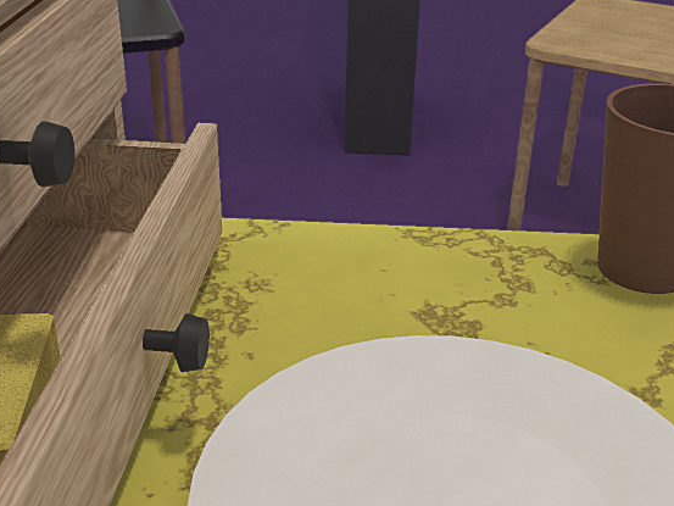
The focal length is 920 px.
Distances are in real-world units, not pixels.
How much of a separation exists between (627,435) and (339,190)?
1.815 meters

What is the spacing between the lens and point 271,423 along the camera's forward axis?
44.4 cm

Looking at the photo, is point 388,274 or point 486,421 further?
point 388,274

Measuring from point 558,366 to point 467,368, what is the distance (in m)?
0.047

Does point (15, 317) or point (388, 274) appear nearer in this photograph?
point (15, 317)

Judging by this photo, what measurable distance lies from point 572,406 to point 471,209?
1.727 metres

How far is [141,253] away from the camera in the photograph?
427mm

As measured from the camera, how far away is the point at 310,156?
7.881 feet

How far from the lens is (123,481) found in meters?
0.427

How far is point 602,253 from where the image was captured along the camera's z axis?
1.922 ft

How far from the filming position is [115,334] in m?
0.385

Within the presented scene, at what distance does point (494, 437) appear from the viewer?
452 millimetres

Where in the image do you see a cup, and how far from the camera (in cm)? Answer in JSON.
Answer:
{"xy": [653, 187], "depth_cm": 53.1}

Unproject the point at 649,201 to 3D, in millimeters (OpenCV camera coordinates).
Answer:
(180, -30, 538)

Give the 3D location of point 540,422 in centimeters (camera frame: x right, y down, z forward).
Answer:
(10.1, 8.4, 45.8)

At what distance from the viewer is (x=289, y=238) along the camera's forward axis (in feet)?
2.046

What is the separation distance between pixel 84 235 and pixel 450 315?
0.778 ft
